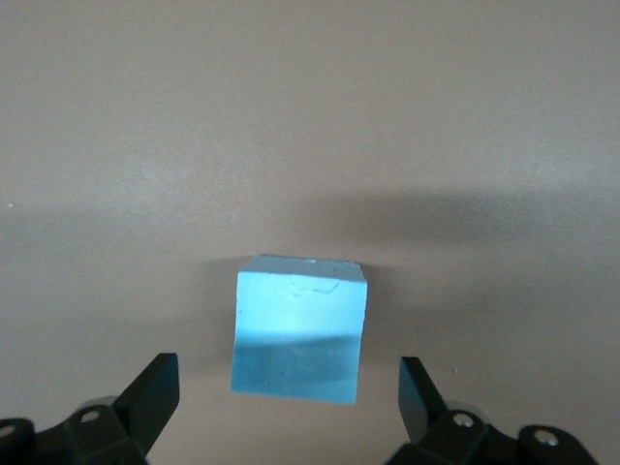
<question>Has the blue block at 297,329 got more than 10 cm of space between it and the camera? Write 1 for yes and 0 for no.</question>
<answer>1</answer>
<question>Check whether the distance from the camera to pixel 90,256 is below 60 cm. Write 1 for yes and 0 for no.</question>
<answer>1</answer>
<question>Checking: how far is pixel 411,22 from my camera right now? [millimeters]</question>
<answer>About 218 mm.</answer>
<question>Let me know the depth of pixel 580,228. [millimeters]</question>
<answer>Maybe 226 mm.</answer>
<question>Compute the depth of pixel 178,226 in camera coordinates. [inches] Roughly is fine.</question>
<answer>Approximately 9 in.</answer>
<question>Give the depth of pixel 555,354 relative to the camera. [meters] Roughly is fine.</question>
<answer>It's roughly 0.23 m from the lens.</answer>
